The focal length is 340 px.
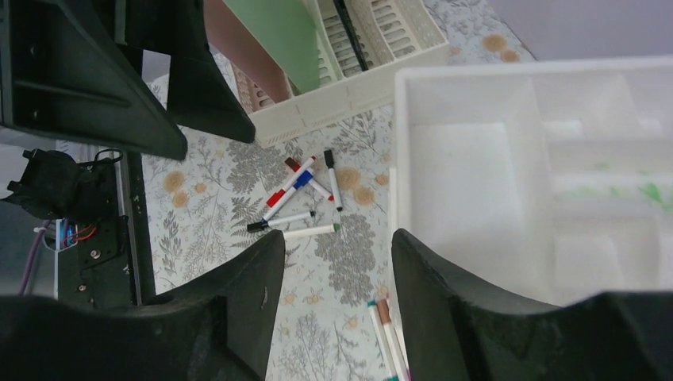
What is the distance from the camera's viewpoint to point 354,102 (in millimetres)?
553

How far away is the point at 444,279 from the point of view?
8.8cm

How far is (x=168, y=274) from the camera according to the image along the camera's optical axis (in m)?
0.527

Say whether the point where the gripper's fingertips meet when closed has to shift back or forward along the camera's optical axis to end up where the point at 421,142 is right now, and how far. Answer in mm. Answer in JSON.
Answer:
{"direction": "forward", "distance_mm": 136}

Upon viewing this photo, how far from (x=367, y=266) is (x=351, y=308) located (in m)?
0.061

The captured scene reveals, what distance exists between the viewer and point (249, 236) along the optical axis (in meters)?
0.529

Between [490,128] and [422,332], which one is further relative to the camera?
[490,128]

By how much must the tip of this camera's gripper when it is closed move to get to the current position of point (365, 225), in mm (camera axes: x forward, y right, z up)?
(356, 38, -27)

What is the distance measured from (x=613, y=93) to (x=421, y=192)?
15.8 centimetres

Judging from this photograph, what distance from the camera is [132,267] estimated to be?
1.768 ft

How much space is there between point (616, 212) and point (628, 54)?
1.006 feet

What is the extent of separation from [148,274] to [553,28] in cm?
72.2

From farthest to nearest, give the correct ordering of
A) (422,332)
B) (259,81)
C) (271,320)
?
1. (259,81)
2. (271,320)
3. (422,332)

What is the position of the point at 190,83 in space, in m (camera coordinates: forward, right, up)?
(0.260, -0.114, 0.084)

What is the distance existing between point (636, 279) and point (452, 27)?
21.47 inches

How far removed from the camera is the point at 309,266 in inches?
19.48

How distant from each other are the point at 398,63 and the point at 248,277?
1.581ft

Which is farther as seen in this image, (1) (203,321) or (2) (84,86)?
(2) (84,86)

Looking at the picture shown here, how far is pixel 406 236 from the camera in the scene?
0.434 feet

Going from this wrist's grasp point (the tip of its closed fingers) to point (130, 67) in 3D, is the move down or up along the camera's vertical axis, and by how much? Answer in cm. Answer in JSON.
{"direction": "up", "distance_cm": 8.1}

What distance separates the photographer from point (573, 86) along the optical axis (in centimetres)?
25.9

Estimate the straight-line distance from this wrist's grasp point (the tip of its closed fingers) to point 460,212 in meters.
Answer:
0.150

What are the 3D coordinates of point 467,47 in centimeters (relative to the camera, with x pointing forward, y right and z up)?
(60.0, 22.5, 25.9)

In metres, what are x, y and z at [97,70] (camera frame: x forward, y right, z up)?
(0.166, -0.119, 0.061)

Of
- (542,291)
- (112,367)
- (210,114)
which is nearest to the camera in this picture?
(112,367)

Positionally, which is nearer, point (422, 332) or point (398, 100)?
point (422, 332)

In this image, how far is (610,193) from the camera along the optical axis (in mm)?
241
